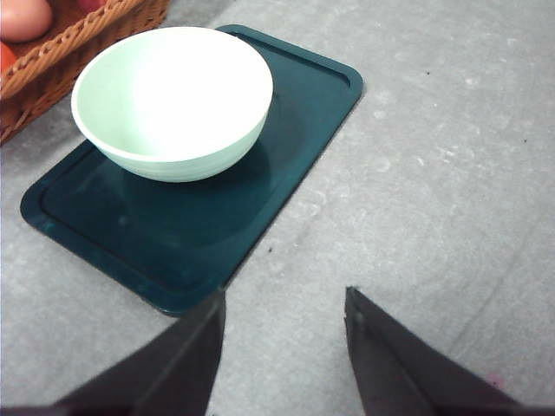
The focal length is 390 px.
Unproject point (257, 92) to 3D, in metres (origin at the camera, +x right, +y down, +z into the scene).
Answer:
(-0.020, -0.083, 0.285)

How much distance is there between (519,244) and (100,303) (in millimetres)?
289

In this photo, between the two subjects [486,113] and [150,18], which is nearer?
[486,113]

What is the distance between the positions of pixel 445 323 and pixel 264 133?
0.197 m

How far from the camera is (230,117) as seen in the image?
0.316m

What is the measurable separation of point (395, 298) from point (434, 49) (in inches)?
10.68

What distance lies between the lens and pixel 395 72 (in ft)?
1.240

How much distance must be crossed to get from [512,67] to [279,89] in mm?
231

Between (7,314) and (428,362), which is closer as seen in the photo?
(428,362)

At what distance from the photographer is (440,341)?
0.244 meters

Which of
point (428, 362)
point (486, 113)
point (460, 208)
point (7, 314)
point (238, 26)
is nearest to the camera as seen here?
point (428, 362)

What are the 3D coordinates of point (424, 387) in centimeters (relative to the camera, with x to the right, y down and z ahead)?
(2.5, 3.3, 7.2)

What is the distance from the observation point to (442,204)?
0.979ft

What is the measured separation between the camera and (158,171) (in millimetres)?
246

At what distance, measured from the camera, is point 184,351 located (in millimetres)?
85

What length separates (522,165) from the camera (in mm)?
321

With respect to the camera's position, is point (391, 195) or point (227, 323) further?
point (391, 195)

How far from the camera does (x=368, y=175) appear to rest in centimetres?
31.1

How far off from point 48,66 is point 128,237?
0.138 metres

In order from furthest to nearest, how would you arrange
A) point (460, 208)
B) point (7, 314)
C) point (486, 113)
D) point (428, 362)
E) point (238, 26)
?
point (238, 26)
point (486, 113)
point (460, 208)
point (7, 314)
point (428, 362)

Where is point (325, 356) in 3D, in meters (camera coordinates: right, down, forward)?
(0.025, 0.090, 0.238)

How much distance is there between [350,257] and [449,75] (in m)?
0.222

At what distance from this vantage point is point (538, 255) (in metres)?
0.278
